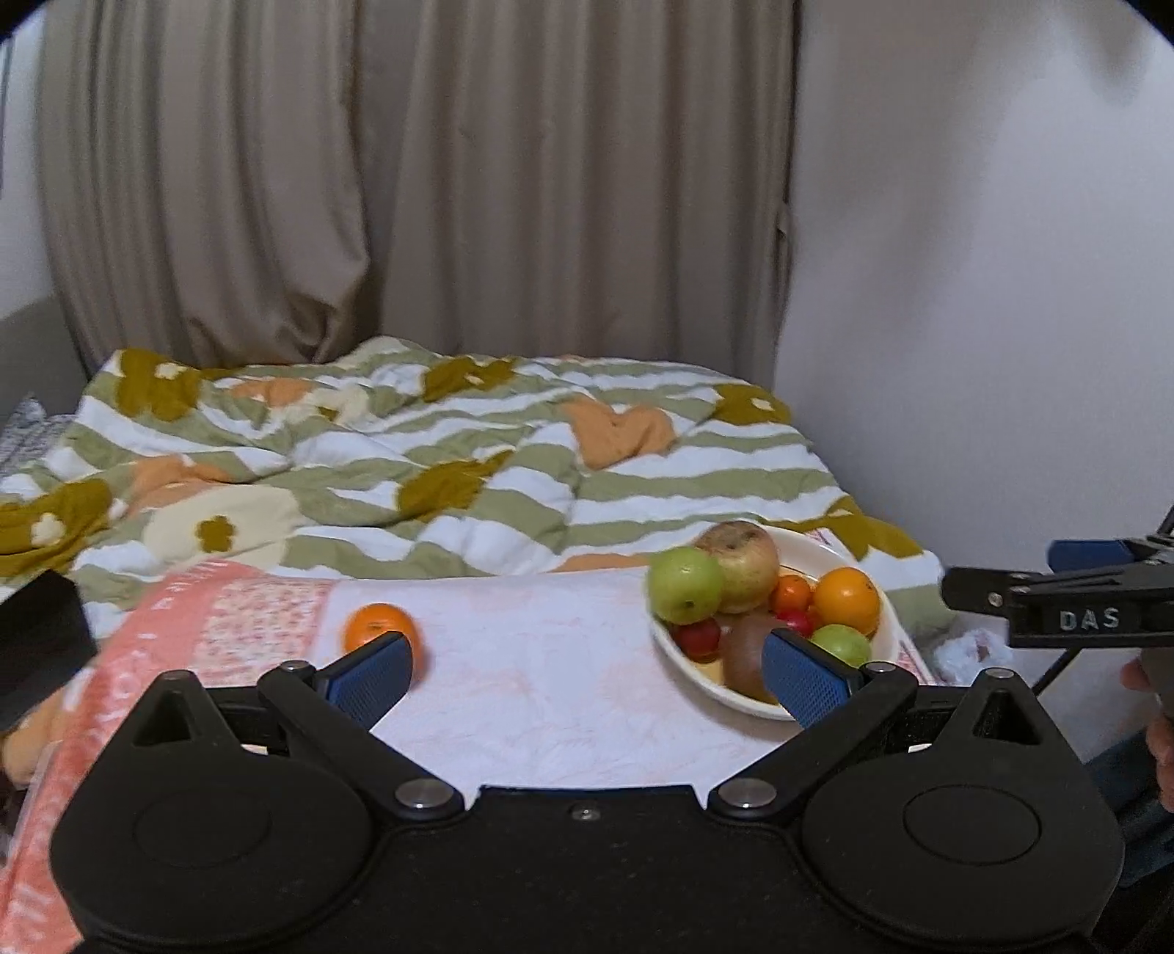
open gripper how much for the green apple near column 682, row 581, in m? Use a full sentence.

The real-world width of the green apple near column 682, row 581 is close to 0.051 m.

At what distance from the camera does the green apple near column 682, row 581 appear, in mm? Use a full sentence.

The camera sees the green apple near column 682, row 581 at a depth of 352 mm.

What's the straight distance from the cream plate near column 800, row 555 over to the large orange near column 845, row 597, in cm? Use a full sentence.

The cream plate near column 800, row 555 and the large orange near column 845, row 597 sit about 8.6 cm from each other.

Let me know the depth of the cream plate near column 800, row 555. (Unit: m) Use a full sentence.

Seen from the camera, the cream plate near column 800, row 555 lies at a depth of 0.455 m.

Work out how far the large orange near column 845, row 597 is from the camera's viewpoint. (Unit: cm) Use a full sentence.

The large orange near column 845, row 597 lies at roughly 37.3 cm from the camera.

